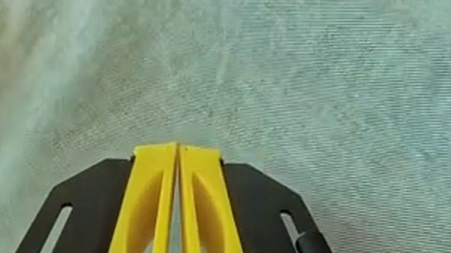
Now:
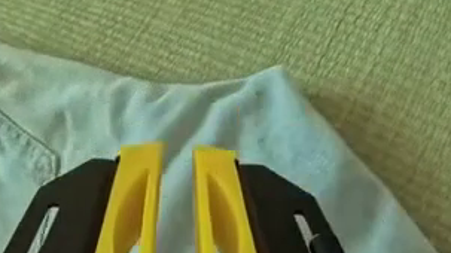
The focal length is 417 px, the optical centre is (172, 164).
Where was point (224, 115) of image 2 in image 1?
out of view
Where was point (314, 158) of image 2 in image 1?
out of view
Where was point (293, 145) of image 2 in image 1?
out of view
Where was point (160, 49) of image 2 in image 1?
out of view
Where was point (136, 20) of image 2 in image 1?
out of view
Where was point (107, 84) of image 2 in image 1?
out of view
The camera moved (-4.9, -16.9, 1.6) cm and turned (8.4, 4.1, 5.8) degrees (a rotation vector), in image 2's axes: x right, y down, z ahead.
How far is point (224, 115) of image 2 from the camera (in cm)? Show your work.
Match in image 1: out of view, so can't triangulate
Estimated depth ≈ 22.9 cm
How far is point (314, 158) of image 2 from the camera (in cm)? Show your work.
Match in image 1: out of view, so can't triangulate
Estimated depth ≈ 20.3 cm
